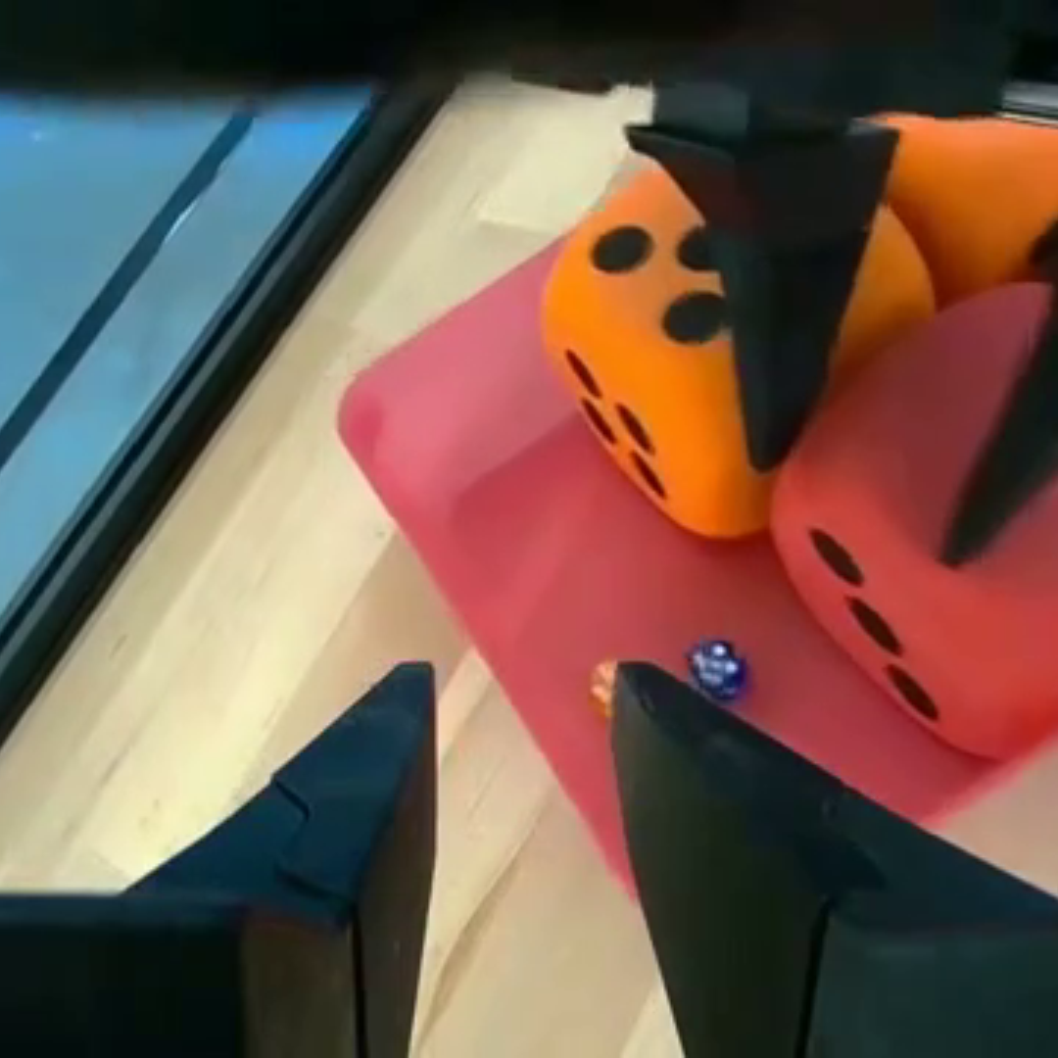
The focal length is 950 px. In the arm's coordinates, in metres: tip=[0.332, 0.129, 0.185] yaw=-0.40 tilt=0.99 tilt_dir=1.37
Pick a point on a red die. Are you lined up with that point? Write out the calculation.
Red die: pixel (1035, 559)
Going straight down, the gripper lands at: (661, 982)
Offset right in the picture ~ 0.093 m
Offset up in the picture ~ 0.061 m
Picture right, in the arm's axes = (cos(yaw), sin(yaw)) = (cos(-0.40), sin(-0.40)) = (0.921, -0.389)
Picture up, in the arm's axes = (-sin(yaw), cos(yaw)) = (0.389, 0.921)
Move = offset right * picture right + offset up * picture up = 0.093 * (0.921, -0.389) + 0.061 * (0.389, 0.921) = (0.109, 0.020) m
Goal = tip + move = (0.332, 0.129) + (0.109, 0.020) = (0.441, 0.149) m
Distance to move = sqrt(0.109**2 + 0.020**2) = 0.111 m
Lined up (within 0.02 m)? 0.111 >= 0.02, so no
